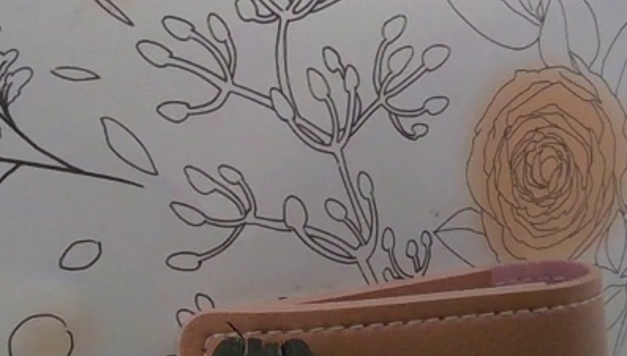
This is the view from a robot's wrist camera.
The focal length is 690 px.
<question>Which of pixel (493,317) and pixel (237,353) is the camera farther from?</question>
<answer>pixel (493,317)</answer>
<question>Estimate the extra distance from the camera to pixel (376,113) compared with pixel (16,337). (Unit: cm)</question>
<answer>~2.2 cm</answer>
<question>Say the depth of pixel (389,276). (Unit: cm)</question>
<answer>~12.2 cm</answer>
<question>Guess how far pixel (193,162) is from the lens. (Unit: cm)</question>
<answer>~10.5 cm</answer>
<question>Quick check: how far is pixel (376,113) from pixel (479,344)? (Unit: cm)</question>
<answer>~4.0 cm</answer>
